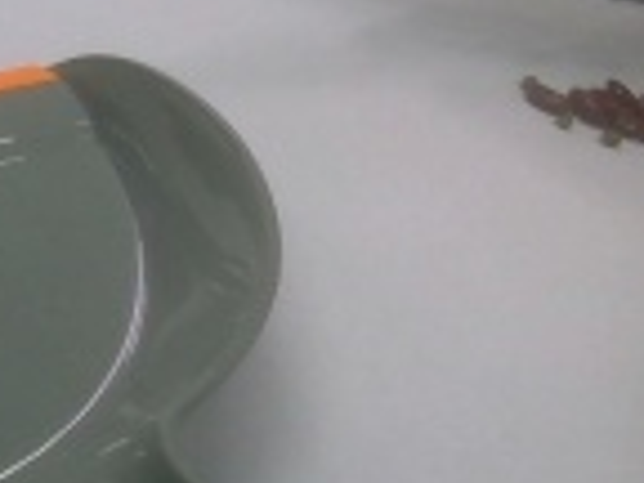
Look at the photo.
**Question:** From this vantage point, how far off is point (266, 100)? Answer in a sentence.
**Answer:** The depth at point (266, 100) is 292 millimetres.

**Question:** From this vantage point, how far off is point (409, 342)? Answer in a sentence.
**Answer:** The depth at point (409, 342) is 223 millimetres.

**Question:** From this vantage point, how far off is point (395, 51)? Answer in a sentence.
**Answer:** The depth at point (395, 51) is 337 millimetres.

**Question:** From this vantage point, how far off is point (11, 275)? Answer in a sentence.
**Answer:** The depth at point (11, 275) is 203 millimetres.

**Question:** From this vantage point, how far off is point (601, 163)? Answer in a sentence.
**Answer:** The depth at point (601, 163) is 307 millimetres.

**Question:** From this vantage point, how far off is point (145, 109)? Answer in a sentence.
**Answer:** The depth at point (145, 109) is 239 millimetres.

